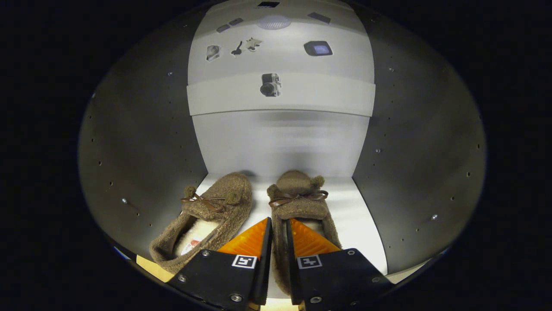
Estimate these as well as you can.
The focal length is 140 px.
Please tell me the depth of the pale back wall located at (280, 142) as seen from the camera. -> 24.9cm
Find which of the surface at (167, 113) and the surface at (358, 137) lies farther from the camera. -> the surface at (358, 137)
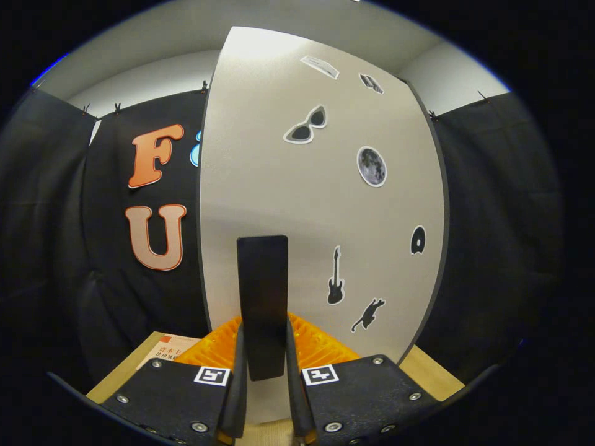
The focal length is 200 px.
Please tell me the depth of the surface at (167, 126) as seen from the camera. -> 66.4cm
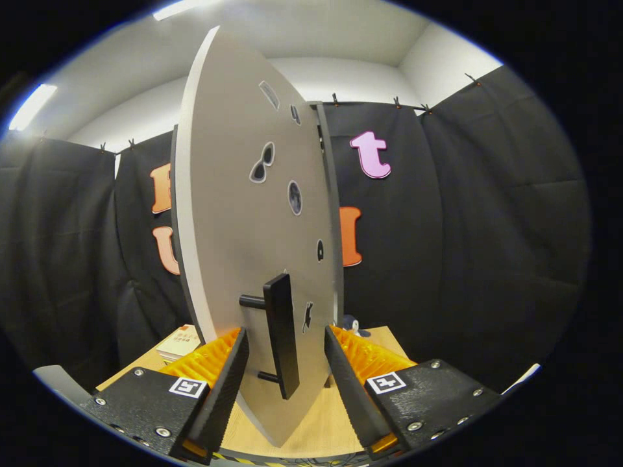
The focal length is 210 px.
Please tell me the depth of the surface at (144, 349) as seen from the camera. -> 79.3cm
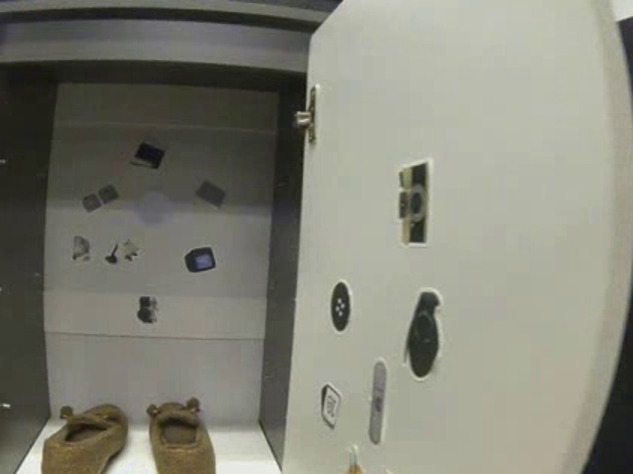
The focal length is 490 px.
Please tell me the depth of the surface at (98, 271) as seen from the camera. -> 68.6cm
